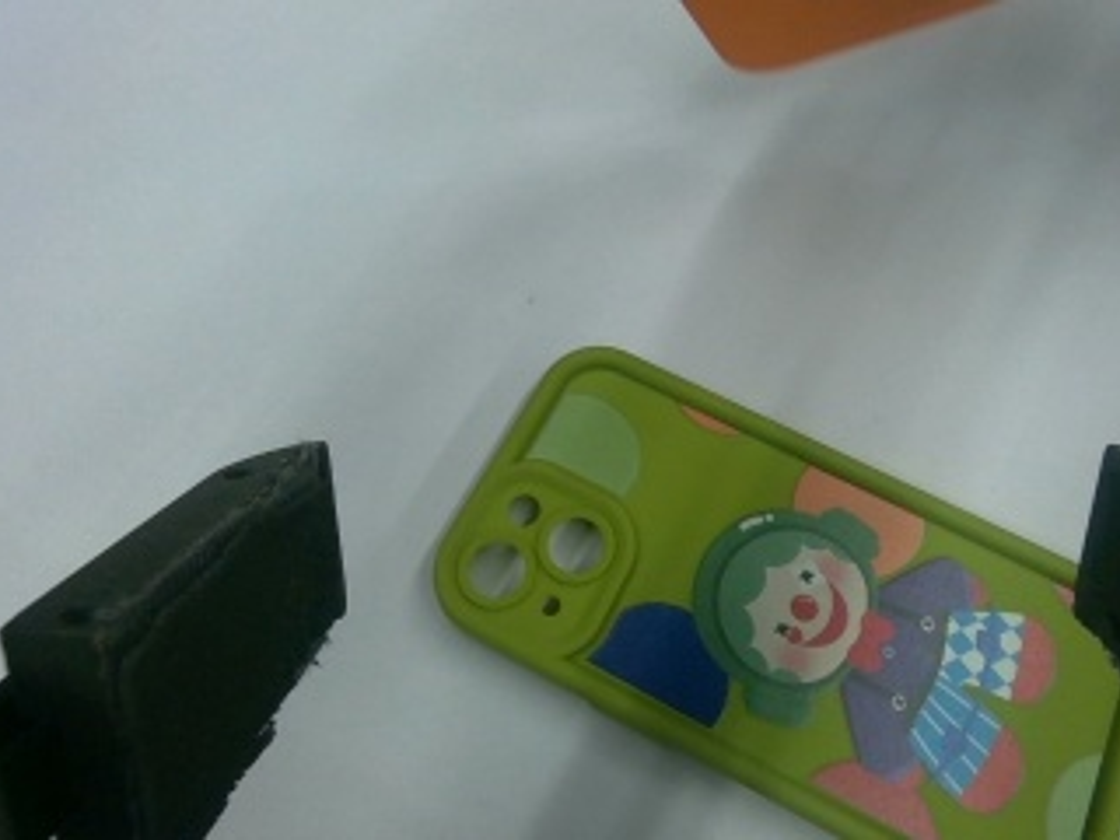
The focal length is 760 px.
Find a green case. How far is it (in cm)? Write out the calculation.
Location: (817, 628)
Edge pixels: (737, 776), (884, 474)
Apparent size = sqrt((884 - 737)^2 + (776 - 474)^2) = 336 px
Physical size ≈ 7.4 cm
Distance from the camera = focal length * physical size / apparent size = 760 * 7.4 / 336 = 16.7 cm
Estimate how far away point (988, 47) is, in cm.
24.0
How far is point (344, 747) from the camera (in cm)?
16.7
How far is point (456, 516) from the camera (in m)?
0.19
